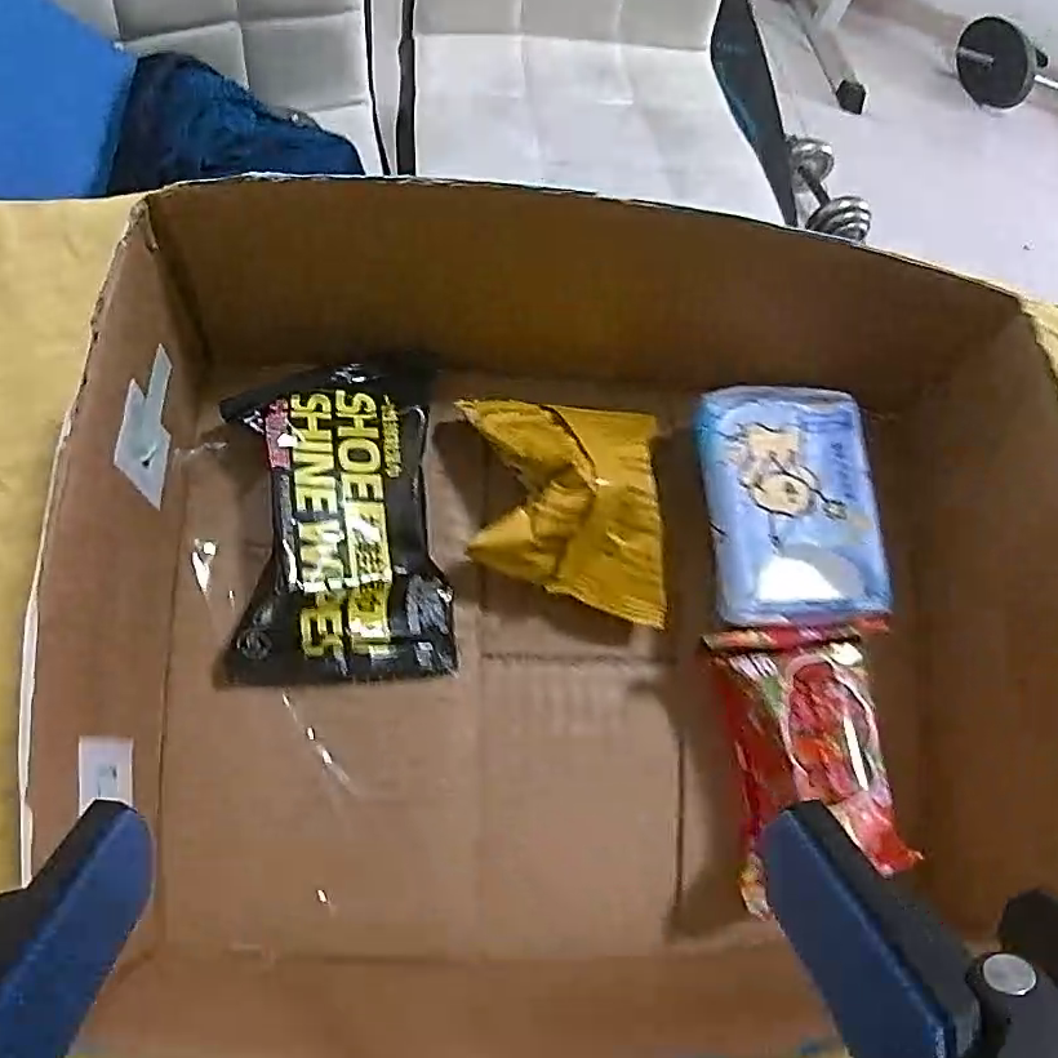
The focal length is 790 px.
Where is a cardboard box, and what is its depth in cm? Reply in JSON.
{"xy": [480, 876], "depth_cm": 26.6}
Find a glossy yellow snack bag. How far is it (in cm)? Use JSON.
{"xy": [587, 527], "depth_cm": 26.2}
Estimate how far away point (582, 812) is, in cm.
27.5
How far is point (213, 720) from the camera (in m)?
0.27
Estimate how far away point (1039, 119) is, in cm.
156.7
